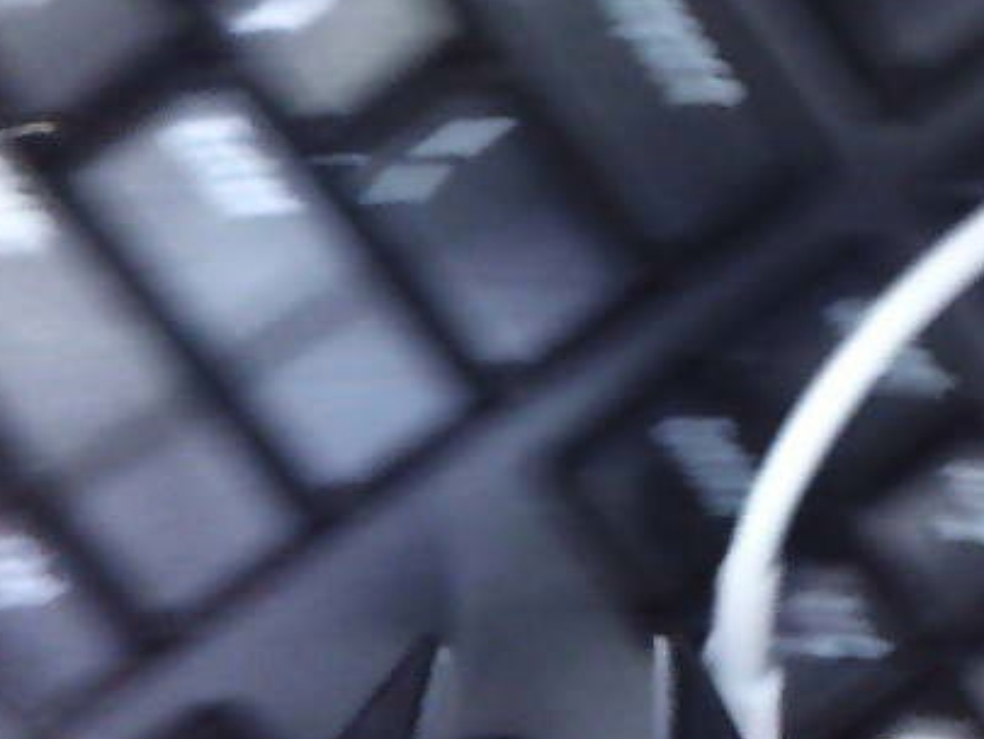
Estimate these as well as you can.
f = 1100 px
> How much approach distance remains between the fingertips and the black keyboard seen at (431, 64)?
A: 0.063m
B: 0.030m
B: 0.030m
> Tell me the sideways distance I'd have to cover to line up with the black keyboard.
Left 0.012m.
